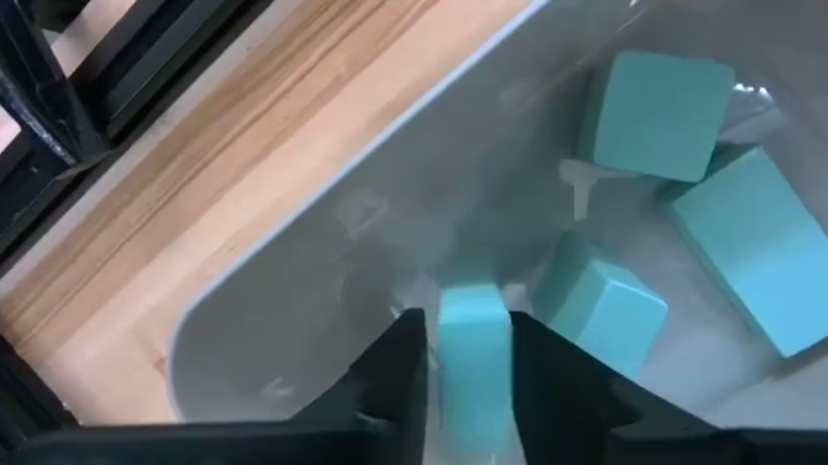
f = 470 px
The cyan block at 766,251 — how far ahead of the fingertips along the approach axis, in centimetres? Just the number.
3.3
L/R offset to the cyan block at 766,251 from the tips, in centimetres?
right by 8.6
